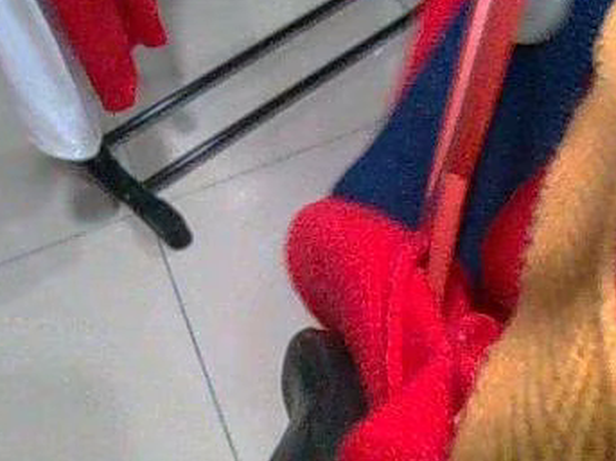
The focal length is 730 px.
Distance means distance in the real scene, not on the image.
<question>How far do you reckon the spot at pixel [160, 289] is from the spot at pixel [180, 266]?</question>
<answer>About 51 mm apart.</answer>
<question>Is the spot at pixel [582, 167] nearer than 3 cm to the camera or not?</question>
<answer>no</answer>
